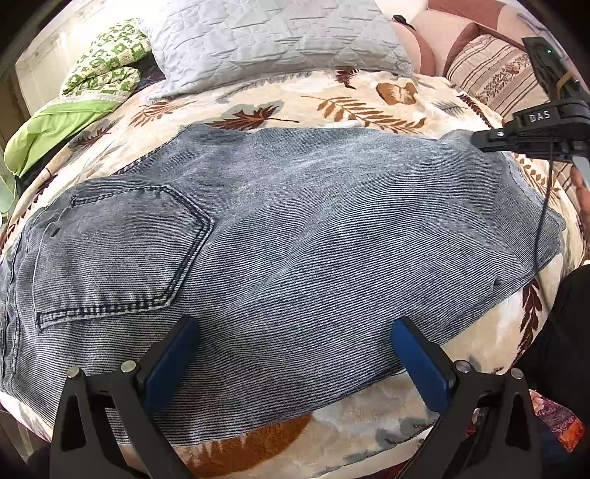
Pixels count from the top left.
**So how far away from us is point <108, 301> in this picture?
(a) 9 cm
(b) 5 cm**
a

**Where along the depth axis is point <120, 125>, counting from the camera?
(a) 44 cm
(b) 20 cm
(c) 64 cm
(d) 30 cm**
d

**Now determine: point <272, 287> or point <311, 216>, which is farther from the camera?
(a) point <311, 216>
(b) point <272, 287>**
a

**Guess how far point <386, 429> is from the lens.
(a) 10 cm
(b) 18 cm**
a

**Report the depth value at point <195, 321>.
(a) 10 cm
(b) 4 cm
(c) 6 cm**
a

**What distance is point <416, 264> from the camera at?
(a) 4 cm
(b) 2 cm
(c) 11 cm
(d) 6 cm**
c

